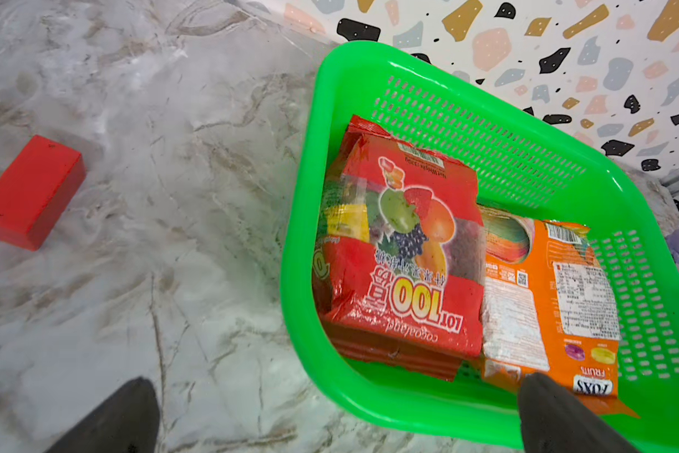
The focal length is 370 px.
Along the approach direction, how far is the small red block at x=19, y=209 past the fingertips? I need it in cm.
12.0cm
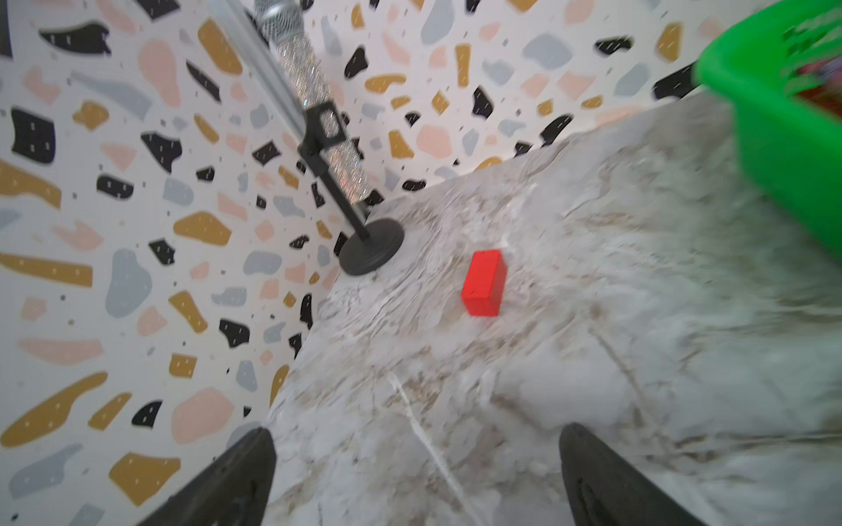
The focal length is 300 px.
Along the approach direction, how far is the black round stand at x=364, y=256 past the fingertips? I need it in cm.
32.4cm
